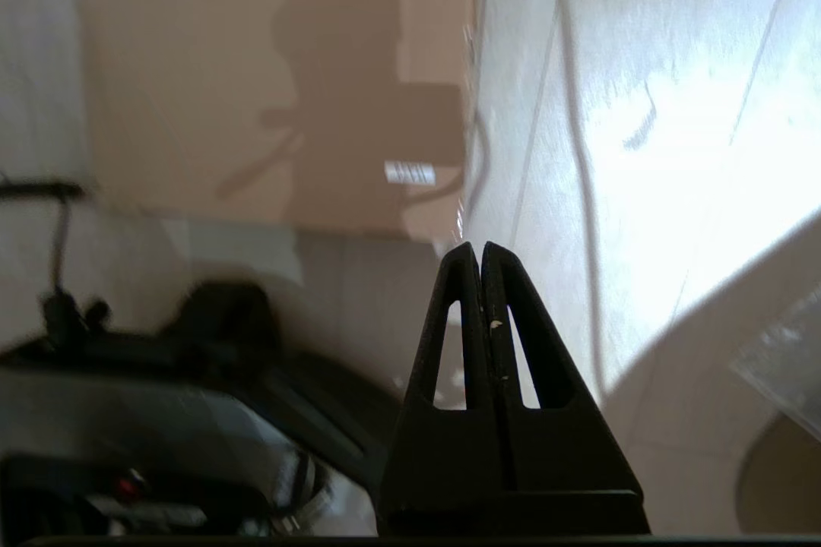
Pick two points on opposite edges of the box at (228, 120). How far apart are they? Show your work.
Real size ~ 34.2 cm
Opposite edges: (89, 120), (464, 120)
Apparent size = 464 - 89 = 375 px
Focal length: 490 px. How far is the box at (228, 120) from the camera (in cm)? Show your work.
Distance = focal length * real size / apparent size = 490 * 34.2 / 375 = 44.7 cm
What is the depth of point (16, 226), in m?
0.64
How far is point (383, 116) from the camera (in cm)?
42.2
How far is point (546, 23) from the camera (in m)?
0.48
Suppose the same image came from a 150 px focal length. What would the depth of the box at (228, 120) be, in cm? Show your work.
Distance = focal length * real size / apparent size = 150 * 34.2 / 375 = 13.7 cm
